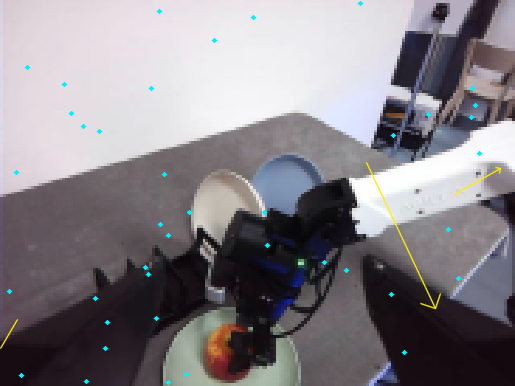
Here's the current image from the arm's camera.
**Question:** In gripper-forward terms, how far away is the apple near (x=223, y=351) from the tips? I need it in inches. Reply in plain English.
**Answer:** Ignoring sideways offset, the apple near (x=223, y=351) is ahead of the fingertips along the approach axis by 11.3 inches.

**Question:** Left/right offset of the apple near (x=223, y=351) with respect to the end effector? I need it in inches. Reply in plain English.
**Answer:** Lining my fingers up with the apple near (x=223, y=351) takes a sideways move of 2.2 inches to the left.

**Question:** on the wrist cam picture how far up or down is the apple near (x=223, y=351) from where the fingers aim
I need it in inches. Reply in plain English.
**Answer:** In the tool frame, the up-or-down offset from the tool line to the apple near (x=223, y=351) is 12.3 inches down.

